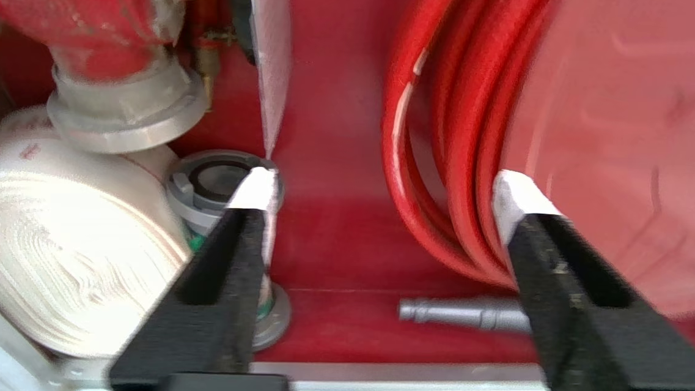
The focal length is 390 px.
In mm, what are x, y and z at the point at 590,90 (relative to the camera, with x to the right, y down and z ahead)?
(141, -60, 224)

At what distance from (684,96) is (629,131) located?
3.4cm

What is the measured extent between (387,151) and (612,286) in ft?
0.730

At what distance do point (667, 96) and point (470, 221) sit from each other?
0.464ft

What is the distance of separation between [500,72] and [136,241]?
314mm

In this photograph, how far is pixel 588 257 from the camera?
8.6 centimetres

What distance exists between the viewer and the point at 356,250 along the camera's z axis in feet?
1.765

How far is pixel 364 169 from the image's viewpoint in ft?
1.463

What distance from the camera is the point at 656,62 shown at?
21.6 centimetres

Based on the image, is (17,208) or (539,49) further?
(17,208)

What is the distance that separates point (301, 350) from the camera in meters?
0.526

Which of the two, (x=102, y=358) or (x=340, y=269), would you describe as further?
(x=340, y=269)

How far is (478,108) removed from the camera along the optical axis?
0.245 metres

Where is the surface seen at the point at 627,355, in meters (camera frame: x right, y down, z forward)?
(0.047, 0.027, 0.064)

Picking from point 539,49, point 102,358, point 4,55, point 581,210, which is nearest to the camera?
point 539,49

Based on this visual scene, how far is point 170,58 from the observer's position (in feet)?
0.925

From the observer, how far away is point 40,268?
0.351 m

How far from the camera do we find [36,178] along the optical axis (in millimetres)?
287

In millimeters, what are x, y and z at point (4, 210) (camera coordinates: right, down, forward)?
(-256, 12, 297)

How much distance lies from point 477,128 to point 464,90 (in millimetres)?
25

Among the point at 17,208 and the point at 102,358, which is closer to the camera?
the point at 17,208

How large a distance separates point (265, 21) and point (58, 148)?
0.210 meters

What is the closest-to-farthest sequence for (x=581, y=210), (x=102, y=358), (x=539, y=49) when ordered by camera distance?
(x=539, y=49) < (x=581, y=210) < (x=102, y=358)
